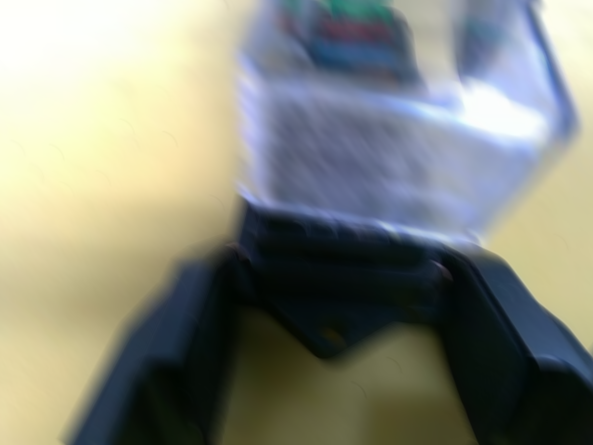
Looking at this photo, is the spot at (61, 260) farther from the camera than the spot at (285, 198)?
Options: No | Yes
Yes
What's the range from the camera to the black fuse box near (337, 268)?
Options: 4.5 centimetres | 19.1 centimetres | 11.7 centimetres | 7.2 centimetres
7.2 centimetres
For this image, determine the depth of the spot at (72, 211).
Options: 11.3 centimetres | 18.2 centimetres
11.3 centimetres
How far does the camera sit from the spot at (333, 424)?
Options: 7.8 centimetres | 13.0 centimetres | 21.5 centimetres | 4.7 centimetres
7.8 centimetres
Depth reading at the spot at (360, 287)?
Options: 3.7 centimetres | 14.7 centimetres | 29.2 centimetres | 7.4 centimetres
7.4 centimetres
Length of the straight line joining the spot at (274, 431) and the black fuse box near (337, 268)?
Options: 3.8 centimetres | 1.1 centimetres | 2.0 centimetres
3.8 centimetres
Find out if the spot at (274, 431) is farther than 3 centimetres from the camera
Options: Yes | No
Yes
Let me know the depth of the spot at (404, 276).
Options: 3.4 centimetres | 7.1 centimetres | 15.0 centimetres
7.1 centimetres
